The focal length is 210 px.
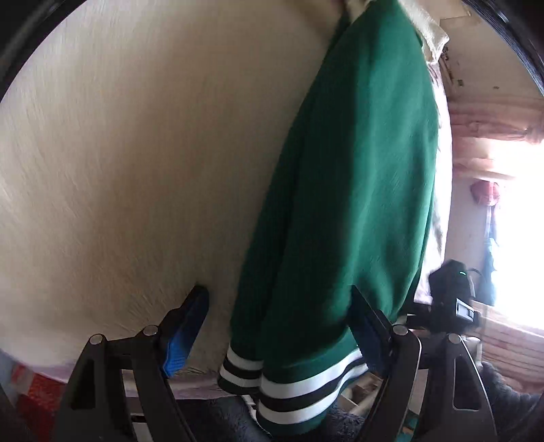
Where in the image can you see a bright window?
(516,238)

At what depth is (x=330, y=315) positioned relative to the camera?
0.09 meters

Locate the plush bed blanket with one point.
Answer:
(135, 169)

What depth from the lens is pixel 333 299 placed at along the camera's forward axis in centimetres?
8.4

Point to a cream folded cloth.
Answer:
(428, 30)

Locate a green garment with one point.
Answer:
(357, 169)

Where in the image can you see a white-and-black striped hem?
(299,384)
